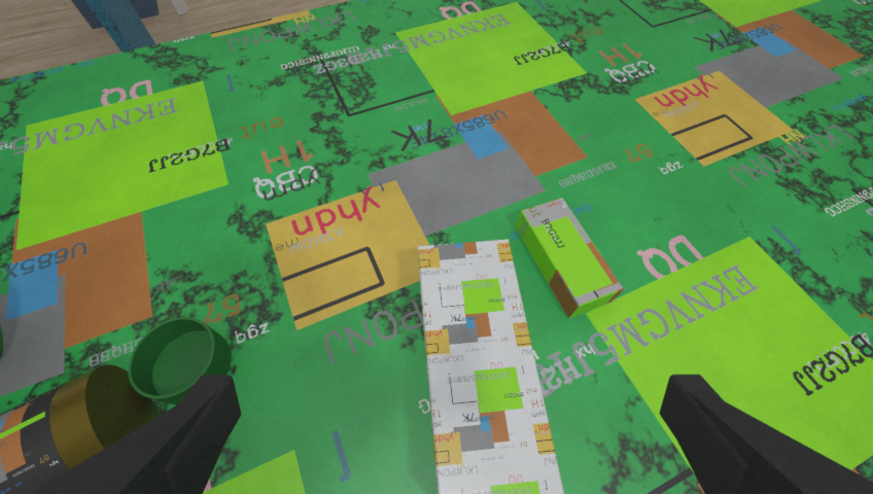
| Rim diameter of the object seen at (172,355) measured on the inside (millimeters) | 45 |
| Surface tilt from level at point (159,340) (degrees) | 90 |
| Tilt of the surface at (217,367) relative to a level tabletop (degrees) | 90 |
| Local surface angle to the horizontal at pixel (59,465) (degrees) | 35 |
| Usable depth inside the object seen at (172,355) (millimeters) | 21 |
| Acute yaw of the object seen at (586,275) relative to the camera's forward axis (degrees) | 22 |
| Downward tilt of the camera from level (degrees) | 60 |
